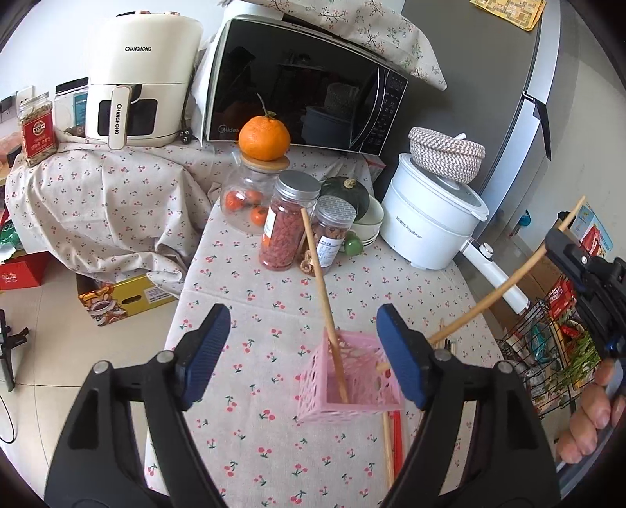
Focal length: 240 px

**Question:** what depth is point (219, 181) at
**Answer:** 0.496 m

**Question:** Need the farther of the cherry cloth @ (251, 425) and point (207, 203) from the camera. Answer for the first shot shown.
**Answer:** point (207, 203)

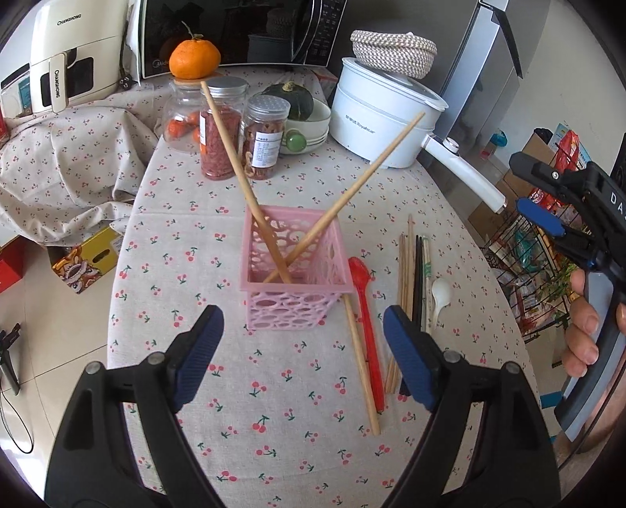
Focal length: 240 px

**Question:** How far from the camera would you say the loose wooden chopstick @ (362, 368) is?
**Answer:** 0.216 m

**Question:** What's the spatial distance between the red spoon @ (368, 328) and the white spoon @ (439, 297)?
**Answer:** 0.119 m

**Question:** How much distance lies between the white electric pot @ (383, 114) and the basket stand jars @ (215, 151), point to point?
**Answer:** 0.284 m

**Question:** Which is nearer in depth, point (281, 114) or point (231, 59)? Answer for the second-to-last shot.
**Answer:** point (231, 59)

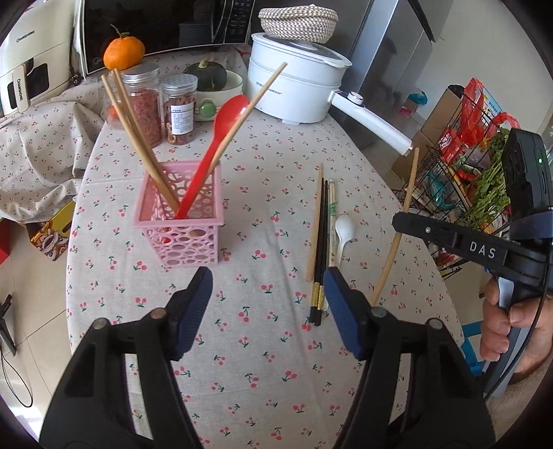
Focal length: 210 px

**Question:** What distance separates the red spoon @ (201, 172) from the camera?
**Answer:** 0.191 m

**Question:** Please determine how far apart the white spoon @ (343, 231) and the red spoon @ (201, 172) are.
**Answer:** 0.214 m

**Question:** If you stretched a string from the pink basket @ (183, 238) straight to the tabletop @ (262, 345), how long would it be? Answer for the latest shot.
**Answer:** 0.142 m

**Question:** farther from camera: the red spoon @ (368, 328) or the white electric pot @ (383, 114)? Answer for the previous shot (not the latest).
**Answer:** the white electric pot

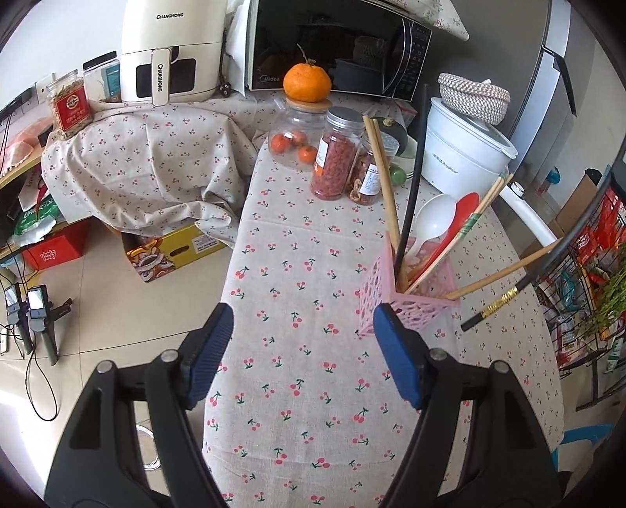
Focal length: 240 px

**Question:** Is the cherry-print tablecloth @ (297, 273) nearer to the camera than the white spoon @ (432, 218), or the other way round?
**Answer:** the white spoon

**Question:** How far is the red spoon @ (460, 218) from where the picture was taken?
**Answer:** 0.195 m

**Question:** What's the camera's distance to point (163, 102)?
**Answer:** 0.329 m

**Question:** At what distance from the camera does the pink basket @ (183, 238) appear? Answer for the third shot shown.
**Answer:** 0.185 m

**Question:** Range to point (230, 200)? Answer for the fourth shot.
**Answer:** 0.567 m

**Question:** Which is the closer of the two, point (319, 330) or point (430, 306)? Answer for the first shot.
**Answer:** point (319, 330)

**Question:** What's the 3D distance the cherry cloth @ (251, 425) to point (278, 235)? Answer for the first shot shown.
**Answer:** 0.242 m

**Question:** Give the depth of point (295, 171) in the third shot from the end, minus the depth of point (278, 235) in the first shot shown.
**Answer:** 0.059 m

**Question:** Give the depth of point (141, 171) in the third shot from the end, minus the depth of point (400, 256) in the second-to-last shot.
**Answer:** 0.110 m

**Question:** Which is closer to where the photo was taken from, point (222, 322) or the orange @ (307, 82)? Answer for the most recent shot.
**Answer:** point (222, 322)

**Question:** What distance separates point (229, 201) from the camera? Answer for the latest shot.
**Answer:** 0.570 m

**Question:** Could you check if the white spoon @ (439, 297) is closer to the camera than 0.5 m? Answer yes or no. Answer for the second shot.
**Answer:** yes

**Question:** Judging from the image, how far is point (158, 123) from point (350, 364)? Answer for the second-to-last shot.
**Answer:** 0.457 m

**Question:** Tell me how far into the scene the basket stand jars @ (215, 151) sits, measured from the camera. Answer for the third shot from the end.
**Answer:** 0.291 m

